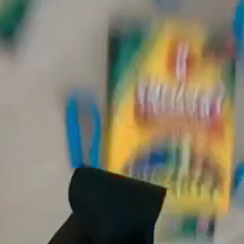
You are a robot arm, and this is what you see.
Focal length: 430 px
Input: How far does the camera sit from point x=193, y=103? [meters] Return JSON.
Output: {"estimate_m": 0.247}
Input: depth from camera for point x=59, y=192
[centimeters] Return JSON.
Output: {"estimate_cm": 22.5}
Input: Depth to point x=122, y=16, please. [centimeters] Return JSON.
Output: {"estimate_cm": 24.6}
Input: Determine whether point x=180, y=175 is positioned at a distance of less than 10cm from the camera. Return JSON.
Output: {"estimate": false}
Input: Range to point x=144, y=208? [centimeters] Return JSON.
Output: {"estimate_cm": 10.0}
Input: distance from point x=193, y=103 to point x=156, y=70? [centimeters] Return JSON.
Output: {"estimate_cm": 2.8}
